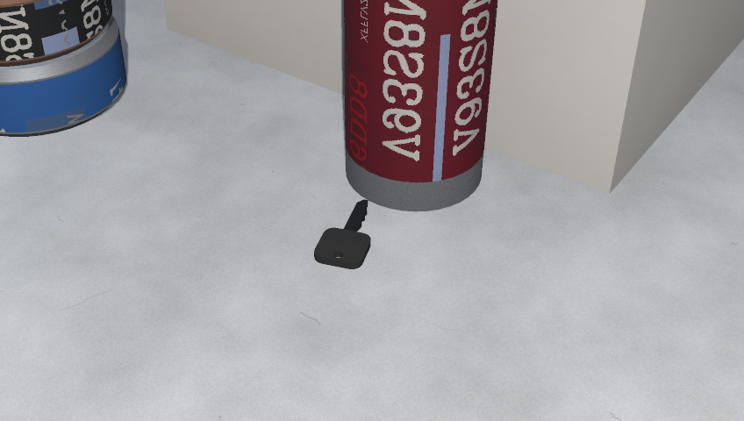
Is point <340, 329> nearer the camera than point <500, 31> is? yes
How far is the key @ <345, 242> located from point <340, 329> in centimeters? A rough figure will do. approximately 5 cm
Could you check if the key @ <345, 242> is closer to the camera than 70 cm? yes
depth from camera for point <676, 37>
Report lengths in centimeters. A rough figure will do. approximately 43 cm
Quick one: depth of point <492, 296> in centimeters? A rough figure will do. approximately 38 cm
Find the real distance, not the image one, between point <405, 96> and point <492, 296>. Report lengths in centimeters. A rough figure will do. approximately 8 cm
